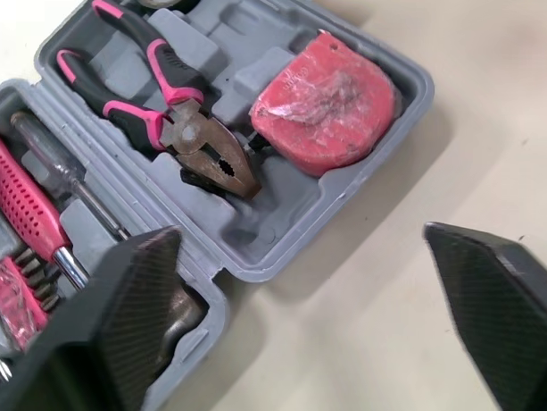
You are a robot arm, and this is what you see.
If I drew a straight line from the tape measure near column 324, row 108 to the spot at pixel column 312, row 252, how long would it be?
Answer: ~0.060 m.
Estimate the camera's range to the spot at pixel column 432, row 155.
Answer: ~0.144 m.
What is the depth value of the spot at pixel column 437, row 233?
Answer: ~0.091 m.
